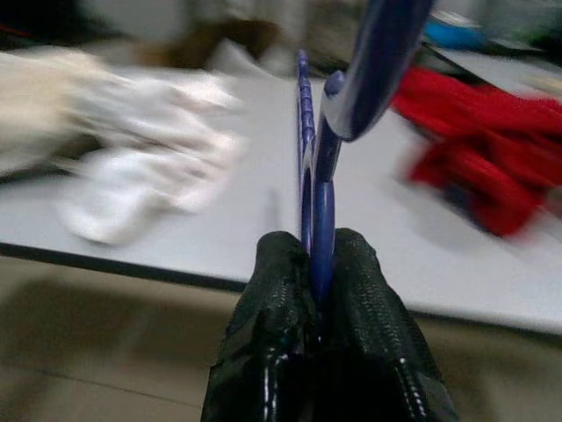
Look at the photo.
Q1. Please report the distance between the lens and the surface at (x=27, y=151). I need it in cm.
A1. Approximately 36.3 cm.

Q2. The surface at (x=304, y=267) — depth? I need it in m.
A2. Approximately 0.075 m.

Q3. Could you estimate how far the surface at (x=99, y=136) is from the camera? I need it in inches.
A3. Approximately 15.0 in.

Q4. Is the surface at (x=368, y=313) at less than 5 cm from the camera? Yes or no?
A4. No.

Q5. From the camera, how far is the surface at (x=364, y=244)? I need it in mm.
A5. Approximately 81 mm.

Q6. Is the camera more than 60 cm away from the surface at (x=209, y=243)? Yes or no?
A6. No.

